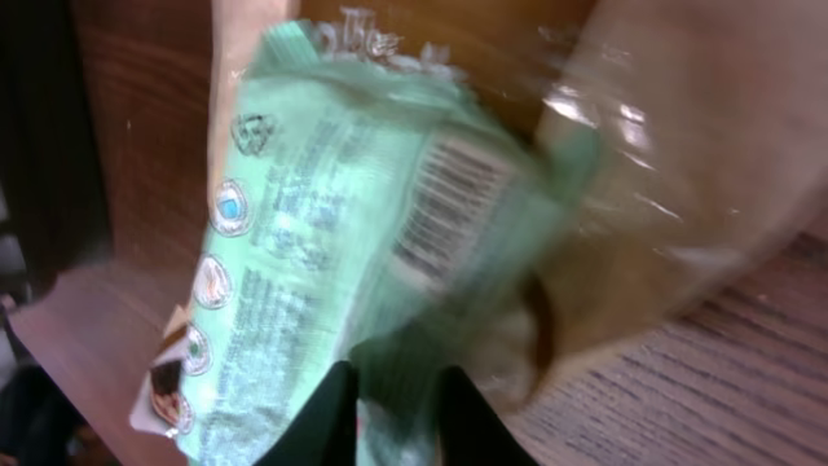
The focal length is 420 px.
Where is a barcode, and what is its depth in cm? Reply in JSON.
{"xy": [463, 176], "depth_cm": 8.1}
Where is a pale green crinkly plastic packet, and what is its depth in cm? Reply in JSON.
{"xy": [390, 212], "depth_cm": 8.8}
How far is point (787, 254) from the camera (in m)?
0.079
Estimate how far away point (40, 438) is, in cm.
160.8
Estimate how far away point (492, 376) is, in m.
0.094
